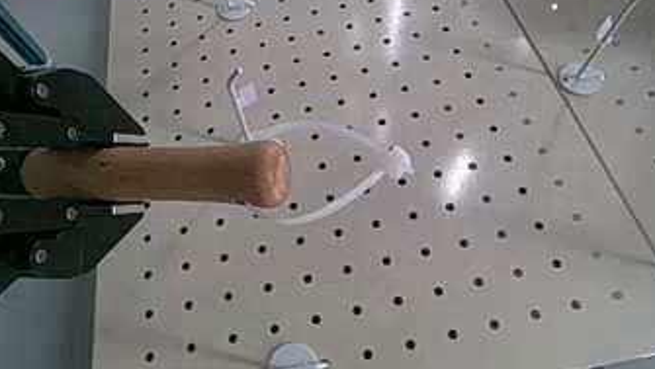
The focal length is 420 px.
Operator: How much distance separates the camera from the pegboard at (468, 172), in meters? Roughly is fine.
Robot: ~0.33 m.
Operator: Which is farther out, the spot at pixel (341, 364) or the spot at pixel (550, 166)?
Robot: The spot at pixel (550, 166).
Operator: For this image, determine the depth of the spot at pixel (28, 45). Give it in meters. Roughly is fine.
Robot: ~0.28 m.
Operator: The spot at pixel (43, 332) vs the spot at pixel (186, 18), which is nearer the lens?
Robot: The spot at pixel (43, 332).
